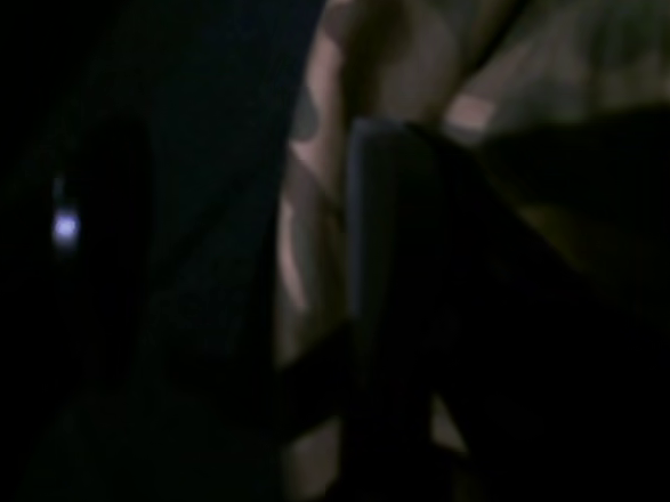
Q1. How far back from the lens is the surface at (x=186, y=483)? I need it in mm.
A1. Roughly 228 millimeters.

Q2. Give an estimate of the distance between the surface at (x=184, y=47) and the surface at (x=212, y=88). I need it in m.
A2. Roughly 0.029 meters.

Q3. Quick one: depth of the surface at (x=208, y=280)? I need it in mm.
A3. Roughly 229 millimeters.

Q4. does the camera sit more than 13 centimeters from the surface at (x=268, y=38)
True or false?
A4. True.

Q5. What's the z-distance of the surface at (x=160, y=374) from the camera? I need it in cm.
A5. Roughly 24.1 centimeters.

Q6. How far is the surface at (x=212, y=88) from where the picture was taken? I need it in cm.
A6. Roughly 23.5 centimeters.

